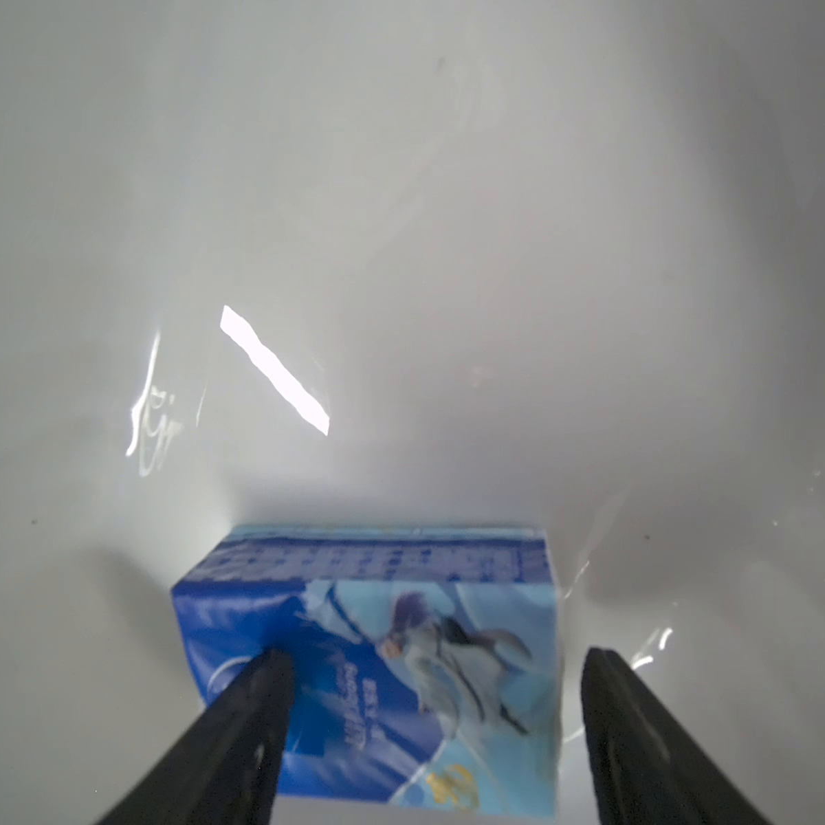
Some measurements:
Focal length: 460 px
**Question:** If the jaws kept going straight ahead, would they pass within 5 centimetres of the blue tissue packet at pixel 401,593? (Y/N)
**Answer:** Y

